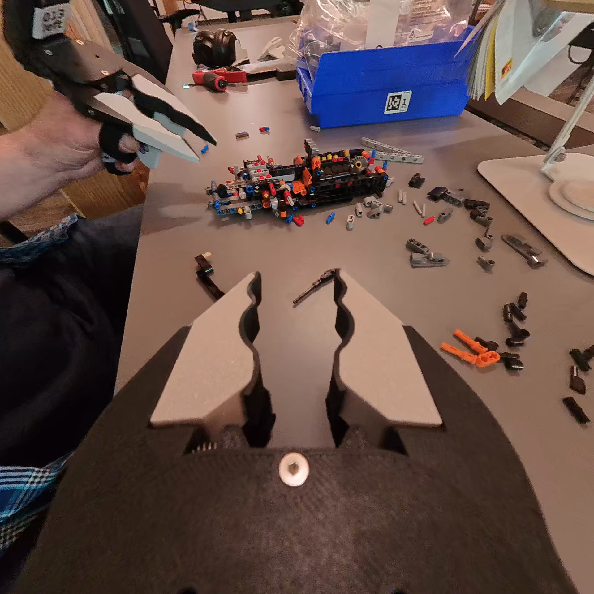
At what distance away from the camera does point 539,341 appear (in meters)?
0.20

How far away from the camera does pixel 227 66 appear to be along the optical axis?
0.73 meters

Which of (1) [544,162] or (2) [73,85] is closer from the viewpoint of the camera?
(2) [73,85]

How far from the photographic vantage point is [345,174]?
30.5 cm

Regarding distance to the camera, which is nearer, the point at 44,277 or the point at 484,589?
the point at 484,589

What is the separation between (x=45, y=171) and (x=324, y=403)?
39.2 cm

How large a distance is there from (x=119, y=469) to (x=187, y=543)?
23mm

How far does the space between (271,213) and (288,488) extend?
301mm

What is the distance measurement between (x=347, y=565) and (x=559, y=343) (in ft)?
0.83

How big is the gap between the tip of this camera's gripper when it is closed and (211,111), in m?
0.57

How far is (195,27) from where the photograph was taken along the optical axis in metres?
1.23

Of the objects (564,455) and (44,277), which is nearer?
(564,455)

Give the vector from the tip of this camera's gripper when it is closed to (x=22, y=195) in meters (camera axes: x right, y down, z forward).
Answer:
(-0.320, -0.103, 0.137)

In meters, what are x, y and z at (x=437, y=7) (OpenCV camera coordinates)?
(0.192, -0.395, 0.340)

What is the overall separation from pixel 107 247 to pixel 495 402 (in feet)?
1.73

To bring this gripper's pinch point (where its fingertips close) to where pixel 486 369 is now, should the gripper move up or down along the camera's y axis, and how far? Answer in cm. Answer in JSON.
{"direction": "down", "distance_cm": 6.9}

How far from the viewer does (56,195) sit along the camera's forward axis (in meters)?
1.80

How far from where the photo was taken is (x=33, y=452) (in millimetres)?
174

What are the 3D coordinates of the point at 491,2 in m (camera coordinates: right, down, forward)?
(1.214, -1.841, 1.556)

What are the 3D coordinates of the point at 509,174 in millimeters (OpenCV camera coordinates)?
(282, -162, 331)

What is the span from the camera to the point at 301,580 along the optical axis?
37 millimetres

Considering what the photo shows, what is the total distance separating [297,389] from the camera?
185 mm

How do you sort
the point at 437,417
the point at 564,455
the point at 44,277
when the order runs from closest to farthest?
the point at 437,417 → the point at 564,455 → the point at 44,277

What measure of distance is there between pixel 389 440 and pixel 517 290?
24.3 centimetres

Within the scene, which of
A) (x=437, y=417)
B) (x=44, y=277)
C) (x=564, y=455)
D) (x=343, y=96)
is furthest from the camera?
(x=343, y=96)

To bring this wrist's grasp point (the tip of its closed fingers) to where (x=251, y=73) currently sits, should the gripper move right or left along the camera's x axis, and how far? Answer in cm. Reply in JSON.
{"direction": "left", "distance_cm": 11.8}

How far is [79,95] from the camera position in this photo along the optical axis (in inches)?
9.32
